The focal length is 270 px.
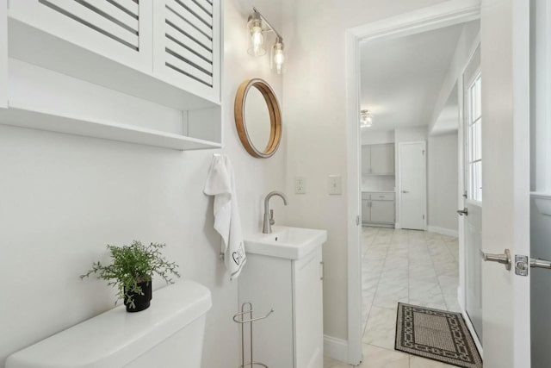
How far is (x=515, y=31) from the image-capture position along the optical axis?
2.58 feet

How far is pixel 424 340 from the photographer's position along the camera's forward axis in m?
1.95

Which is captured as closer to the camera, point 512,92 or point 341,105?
point 512,92

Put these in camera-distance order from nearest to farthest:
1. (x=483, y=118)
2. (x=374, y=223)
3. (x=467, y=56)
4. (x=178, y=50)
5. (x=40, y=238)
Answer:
1. (x=40, y=238)
2. (x=178, y=50)
3. (x=483, y=118)
4. (x=467, y=56)
5. (x=374, y=223)

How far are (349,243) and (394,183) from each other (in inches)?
227

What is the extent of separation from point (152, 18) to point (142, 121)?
1.11 ft

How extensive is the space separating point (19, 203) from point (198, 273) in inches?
28.9

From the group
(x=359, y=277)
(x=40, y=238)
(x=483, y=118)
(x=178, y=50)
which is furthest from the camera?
(x=359, y=277)

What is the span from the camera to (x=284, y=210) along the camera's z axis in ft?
6.55

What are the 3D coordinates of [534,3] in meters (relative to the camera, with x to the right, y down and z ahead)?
(1.04, -0.73, 1.10)

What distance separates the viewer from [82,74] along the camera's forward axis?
774mm

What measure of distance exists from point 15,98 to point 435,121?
529 centimetres

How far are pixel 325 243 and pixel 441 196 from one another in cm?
523

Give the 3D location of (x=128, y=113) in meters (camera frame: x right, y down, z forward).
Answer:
(-0.51, -0.24, 0.94)

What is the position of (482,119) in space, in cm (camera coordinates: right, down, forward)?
(95, -30, 125)

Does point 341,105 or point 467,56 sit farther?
point 467,56

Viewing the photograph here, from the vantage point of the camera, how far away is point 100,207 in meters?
0.87

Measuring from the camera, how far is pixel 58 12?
1.97 ft

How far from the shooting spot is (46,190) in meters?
0.74

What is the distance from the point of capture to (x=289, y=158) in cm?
198

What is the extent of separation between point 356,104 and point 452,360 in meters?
1.75

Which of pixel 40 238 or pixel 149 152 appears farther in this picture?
pixel 149 152

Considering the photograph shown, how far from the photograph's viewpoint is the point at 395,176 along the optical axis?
647 centimetres
